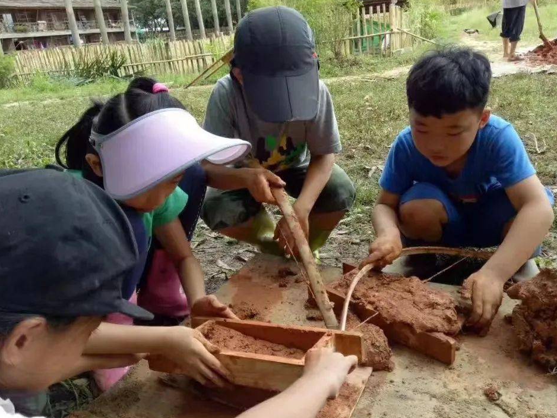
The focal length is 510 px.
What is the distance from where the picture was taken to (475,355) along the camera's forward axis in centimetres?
175

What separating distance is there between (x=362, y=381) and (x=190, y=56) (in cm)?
1509

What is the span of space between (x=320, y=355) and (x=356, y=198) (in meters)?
2.57

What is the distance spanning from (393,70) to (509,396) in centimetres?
1046

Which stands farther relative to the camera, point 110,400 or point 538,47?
point 538,47

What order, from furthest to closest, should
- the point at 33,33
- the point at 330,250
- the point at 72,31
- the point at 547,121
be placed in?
the point at 33,33, the point at 72,31, the point at 547,121, the point at 330,250

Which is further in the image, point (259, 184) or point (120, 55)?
point (120, 55)

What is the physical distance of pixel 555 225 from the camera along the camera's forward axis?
3161mm

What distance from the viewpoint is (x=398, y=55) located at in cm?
1421

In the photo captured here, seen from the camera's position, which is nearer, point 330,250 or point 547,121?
point 330,250

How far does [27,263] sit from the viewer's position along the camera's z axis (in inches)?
35.0

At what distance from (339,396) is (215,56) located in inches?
586

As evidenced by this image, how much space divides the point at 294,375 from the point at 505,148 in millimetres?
1341

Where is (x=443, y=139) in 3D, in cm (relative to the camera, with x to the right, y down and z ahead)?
(66, -28, 201)

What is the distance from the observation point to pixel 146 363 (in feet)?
6.14

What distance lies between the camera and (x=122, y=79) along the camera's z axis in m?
15.2

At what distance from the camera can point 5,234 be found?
2.88 ft

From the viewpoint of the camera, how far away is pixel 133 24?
48.5m

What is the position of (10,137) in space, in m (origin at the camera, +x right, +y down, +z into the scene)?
(-3.50, -0.93, 6.77)

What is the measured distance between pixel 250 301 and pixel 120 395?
27.3 inches

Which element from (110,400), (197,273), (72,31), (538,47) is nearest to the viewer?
(110,400)

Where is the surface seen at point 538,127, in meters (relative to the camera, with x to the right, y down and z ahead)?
(2.60, -0.81, 5.02)

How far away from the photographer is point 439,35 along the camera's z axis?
57.3 feet
